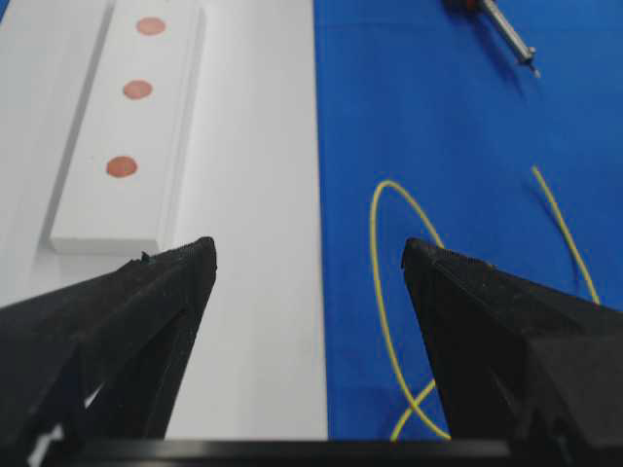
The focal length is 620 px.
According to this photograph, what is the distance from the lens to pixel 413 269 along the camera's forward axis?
0.508 ft

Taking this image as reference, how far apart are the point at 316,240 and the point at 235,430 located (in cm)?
11.7

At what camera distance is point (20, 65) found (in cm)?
42.4

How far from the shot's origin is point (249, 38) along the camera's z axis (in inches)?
17.91

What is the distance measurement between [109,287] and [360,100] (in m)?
0.331

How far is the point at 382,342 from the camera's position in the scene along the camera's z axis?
1.038 ft

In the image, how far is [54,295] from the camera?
114mm

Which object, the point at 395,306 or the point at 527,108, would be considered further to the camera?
the point at 527,108

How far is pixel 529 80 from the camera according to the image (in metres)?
0.446

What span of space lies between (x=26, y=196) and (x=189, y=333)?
25.0 centimetres

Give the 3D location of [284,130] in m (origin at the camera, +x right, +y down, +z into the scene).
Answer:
(-0.010, -0.064, 0.401)

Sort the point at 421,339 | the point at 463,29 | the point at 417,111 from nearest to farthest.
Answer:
the point at 421,339 → the point at 417,111 → the point at 463,29

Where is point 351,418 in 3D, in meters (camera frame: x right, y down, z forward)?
(0.024, 0.090, 0.292)

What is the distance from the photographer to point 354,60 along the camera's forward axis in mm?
449

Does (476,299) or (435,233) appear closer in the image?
(476,299)

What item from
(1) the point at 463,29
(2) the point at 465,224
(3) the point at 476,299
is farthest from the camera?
(1) the point at 463,29

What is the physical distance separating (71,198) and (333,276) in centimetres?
14.6

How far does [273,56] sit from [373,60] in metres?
0.073

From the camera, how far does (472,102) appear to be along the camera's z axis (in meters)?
0.427

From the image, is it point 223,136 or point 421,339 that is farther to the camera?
point 223,136

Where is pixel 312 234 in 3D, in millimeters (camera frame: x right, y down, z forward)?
(7, 3, 355)

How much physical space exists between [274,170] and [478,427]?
0.900ft

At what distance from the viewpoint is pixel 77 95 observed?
40.2 centimetres
